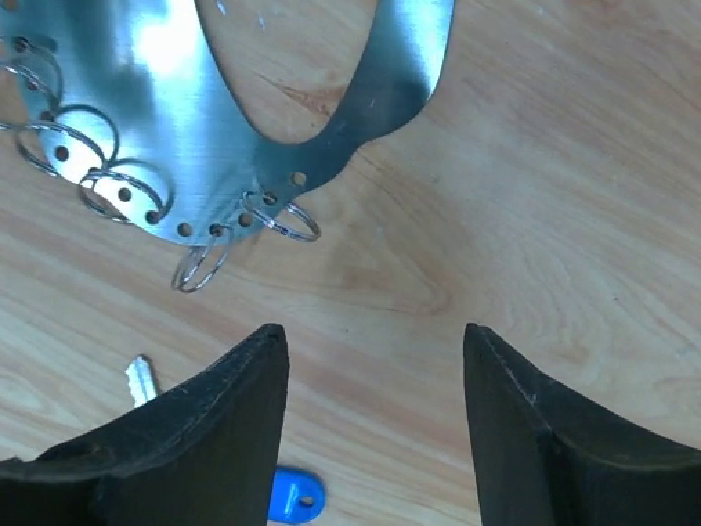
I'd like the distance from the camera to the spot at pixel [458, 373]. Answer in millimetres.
190 mm
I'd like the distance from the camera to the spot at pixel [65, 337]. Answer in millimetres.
186 mm
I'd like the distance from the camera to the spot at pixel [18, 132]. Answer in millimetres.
165 mm
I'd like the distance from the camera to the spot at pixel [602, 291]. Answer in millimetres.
180 mm
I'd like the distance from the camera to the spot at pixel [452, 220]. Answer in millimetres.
173 mm
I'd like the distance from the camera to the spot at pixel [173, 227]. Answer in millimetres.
173 mm
